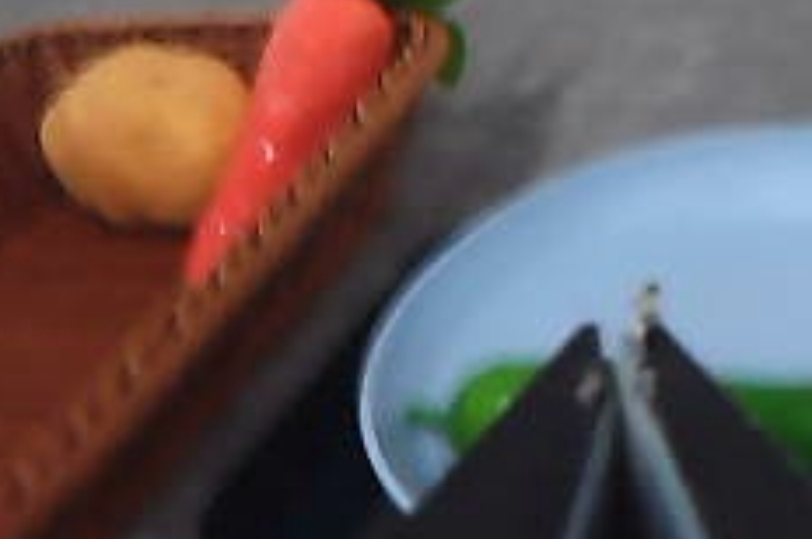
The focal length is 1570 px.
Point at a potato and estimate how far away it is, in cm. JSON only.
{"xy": [138, 134], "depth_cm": 50.8}
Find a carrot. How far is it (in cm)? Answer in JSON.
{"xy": [330, 40], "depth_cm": 51.0}
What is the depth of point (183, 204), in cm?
51.0
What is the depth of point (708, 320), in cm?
44.6
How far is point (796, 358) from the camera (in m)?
0.42
